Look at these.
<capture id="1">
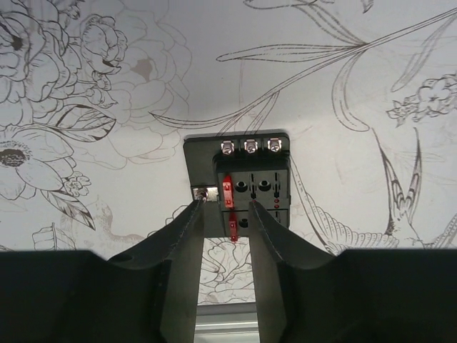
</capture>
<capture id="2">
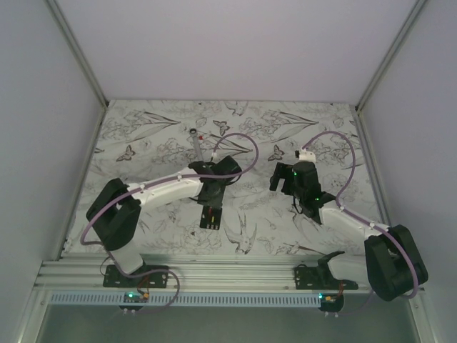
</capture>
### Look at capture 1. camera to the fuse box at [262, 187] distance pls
Approximately 18 centimeters.

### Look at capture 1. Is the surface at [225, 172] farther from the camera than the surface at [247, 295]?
No.

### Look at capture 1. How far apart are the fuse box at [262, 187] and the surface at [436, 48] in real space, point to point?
Approximately 12 centimeters.

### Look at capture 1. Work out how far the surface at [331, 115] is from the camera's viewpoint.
Approximately 17 centimeters.

